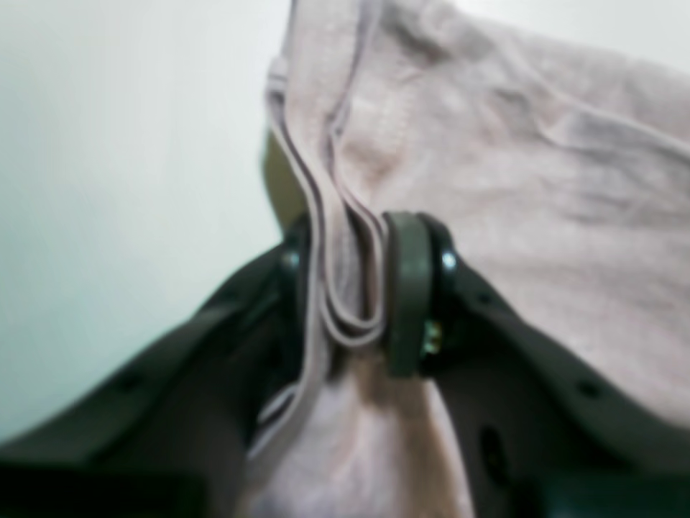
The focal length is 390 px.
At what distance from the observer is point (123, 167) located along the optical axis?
0.12 meters

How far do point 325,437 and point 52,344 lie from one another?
86 mm

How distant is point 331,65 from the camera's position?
4.59 inches

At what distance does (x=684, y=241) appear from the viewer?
12.3 centimetres

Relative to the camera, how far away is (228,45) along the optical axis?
0.12 meters

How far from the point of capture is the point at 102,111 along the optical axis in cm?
12.1

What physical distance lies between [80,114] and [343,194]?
0.277 ft

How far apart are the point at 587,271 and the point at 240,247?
11.0cm

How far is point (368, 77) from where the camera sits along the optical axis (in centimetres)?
11.9

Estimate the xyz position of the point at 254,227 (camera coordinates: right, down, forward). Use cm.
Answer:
(-2.8, -1.0, 12.2)

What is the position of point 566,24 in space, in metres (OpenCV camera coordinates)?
(0.078, -0.082, 0.135)

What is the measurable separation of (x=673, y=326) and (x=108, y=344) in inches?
7.02

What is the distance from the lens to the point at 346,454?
0.11 metres

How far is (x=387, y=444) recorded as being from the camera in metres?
0.11

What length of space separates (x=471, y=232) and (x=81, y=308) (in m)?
0.12

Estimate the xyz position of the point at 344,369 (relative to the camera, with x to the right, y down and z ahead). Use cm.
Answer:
(0.0, 3.1, 11.0)

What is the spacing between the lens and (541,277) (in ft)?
0.39
